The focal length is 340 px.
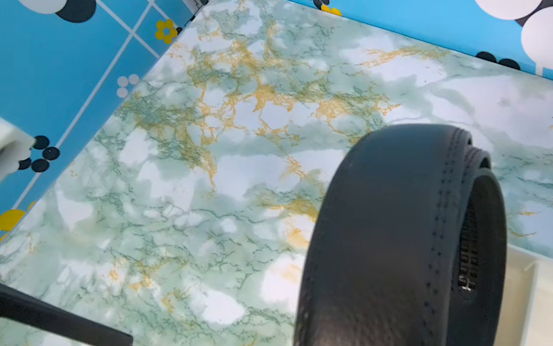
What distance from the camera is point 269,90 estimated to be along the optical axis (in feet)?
1.223

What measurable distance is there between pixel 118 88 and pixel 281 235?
370 millimetres

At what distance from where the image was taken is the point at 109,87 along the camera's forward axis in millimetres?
534

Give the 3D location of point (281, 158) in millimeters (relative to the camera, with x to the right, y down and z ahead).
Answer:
(9, -12, 327)

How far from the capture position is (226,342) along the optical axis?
0.897ft

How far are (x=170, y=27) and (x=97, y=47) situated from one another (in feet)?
0.329

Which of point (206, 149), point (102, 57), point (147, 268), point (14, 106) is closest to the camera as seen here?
point (147, 268)

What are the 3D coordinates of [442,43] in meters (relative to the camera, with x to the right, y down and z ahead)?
(0.167, -0.122, 0.314)

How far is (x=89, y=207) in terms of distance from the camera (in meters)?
0.402

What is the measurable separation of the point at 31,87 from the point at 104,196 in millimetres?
177

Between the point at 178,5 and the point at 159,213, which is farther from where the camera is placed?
the point at 178,5

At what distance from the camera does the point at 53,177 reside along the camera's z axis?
20.50 inches

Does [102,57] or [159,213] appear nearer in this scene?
[159,213]

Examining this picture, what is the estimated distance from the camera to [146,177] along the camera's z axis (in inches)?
15.25

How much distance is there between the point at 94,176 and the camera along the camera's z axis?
42.0 cm

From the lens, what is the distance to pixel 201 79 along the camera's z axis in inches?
16.70

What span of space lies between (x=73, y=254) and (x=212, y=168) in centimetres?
15.7
